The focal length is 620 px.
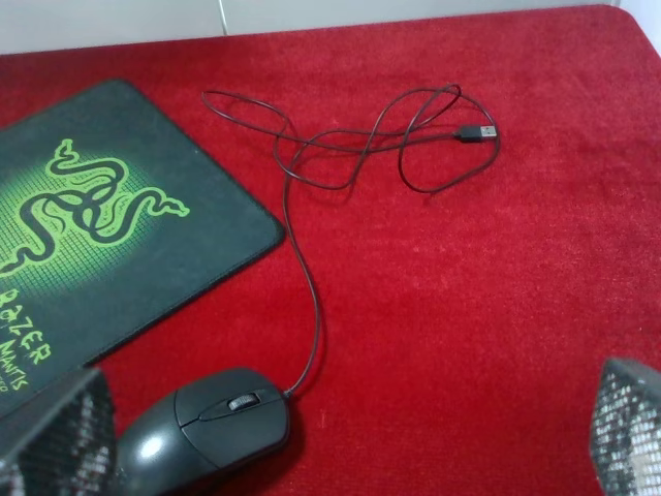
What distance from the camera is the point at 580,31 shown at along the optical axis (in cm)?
61.2

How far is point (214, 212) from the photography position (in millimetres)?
485

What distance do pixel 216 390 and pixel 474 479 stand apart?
154 mm

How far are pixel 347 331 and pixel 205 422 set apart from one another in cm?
11.4

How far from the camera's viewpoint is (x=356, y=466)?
357 mm

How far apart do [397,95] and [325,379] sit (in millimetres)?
291

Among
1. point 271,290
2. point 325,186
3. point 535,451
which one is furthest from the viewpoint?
point 325,186

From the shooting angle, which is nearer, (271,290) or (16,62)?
(271,290)

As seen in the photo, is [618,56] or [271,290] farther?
[618,56]

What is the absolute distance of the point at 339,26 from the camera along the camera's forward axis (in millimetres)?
642

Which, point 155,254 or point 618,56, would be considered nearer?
point 155,254

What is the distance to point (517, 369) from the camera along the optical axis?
0.390 meters

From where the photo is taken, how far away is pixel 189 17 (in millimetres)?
623

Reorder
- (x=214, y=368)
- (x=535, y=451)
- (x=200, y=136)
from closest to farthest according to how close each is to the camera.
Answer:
(x=535, y=451) < (x=214, y=368) < (x=200, y=136)

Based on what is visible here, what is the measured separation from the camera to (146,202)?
49.6 cm

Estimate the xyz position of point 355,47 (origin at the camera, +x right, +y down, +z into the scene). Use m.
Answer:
(0.027, -0.203, 0.618)

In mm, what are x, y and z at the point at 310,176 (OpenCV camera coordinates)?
(-15, -62, 510)

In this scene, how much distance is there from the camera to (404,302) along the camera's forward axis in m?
0.426

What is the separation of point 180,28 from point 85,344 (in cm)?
35.8

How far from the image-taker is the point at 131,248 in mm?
467

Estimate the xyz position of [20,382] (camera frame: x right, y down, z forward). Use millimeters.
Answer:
(-197, 84, 403)

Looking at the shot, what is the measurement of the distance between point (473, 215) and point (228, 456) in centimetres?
25.3

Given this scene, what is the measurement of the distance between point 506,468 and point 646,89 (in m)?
0.379
